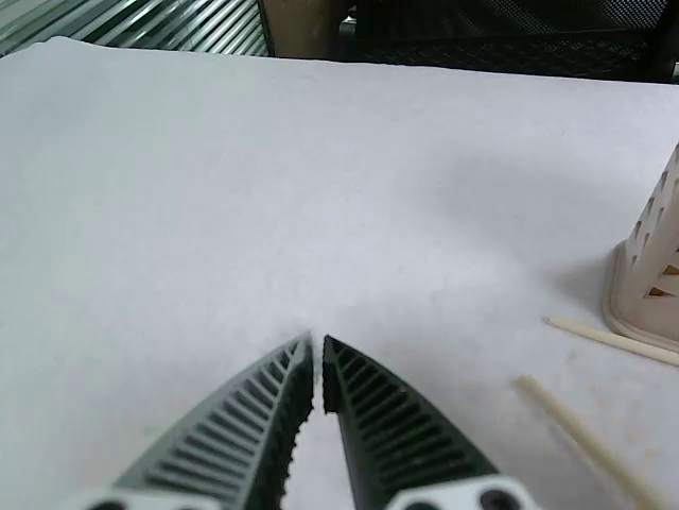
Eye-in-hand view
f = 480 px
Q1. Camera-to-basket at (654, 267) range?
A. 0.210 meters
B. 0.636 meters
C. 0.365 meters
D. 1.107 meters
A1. A.

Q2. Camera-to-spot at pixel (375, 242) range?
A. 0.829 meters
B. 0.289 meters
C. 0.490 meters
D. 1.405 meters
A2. B.

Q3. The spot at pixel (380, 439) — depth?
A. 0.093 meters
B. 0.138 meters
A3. A.

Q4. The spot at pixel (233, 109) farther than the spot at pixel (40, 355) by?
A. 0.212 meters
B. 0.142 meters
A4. B.

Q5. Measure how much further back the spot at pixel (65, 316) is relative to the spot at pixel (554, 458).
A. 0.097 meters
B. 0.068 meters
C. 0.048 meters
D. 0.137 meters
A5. B.

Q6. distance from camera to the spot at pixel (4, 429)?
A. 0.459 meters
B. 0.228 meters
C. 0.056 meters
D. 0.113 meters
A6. B.

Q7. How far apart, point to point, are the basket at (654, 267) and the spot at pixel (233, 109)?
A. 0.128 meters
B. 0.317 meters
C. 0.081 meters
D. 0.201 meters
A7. B.

